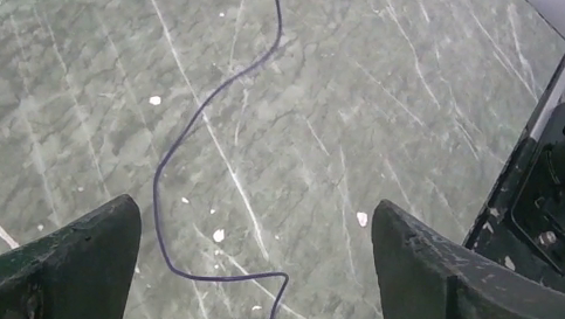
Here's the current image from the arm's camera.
the spot at pixel (x=415, y=314) distance from viewpoint (m) ... 0.104
nearer the camera, the spot at pixel (x=291, y=30) or the spot at pixel (x=146, y=118) ... spot at pixel (x=146, y=118)
true distance the spot at pixel (x=509, y=242) to the spot at pixel (x=232, y=173) (m) ... 0.237
depth gap the spot at pixel (x=509, y=242) vs the spot at pixel (x=129, y=305) (m) ... 0.148
the spot at pixel (x=232, y=173) z-depth (m) ... 0.320
distance from camera to the spot at pixel (x=122, y=171) (m) ... 0.288
the spot at pixel (x=129, y=305) to the spot at pixel (x=291, y=30) dist (m) ... 0.244
range the spot at pixel (x=415, y=314) to the spot at pixel (x=146, y=118) (m) ... 0.240
